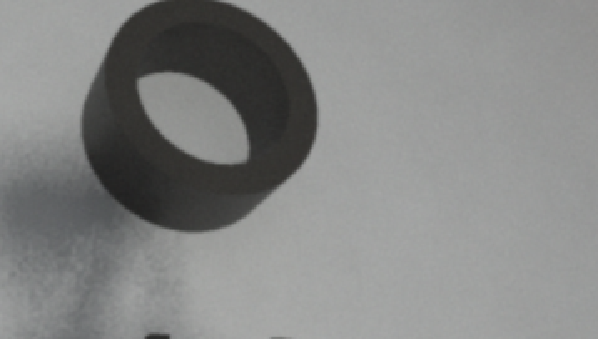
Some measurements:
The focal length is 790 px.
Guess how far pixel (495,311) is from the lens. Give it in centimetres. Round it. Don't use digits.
Forty-five centimetres.

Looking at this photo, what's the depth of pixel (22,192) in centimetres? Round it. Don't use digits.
Thirty-five centimetres.

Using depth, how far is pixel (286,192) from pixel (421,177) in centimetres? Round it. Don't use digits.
Nine centimetres.

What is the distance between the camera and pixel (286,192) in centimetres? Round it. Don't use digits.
Forty-two centimetres.

